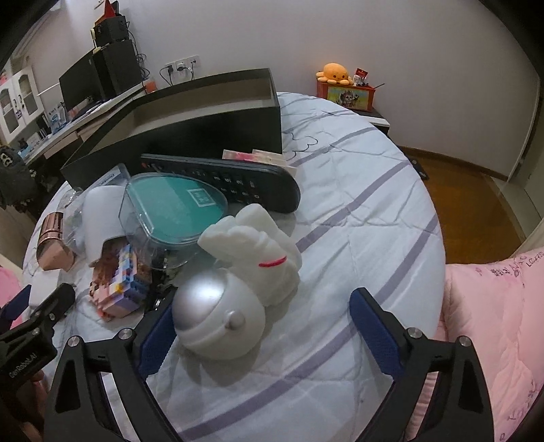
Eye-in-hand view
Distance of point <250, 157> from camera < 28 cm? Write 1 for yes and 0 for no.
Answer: 1
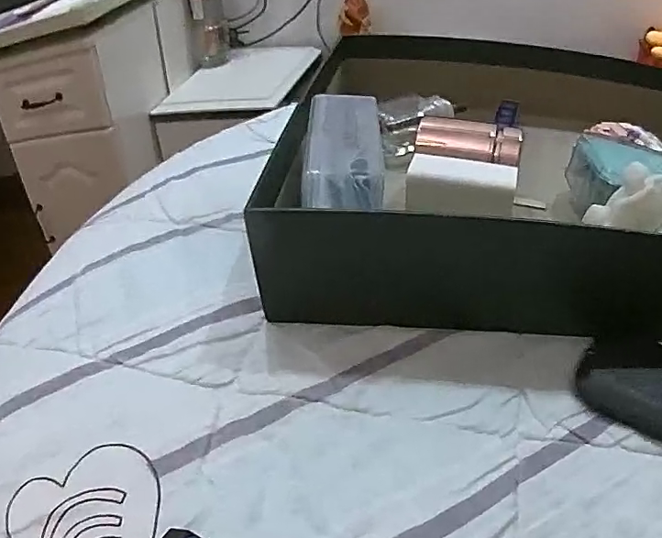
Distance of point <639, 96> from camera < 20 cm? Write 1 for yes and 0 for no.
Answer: 0
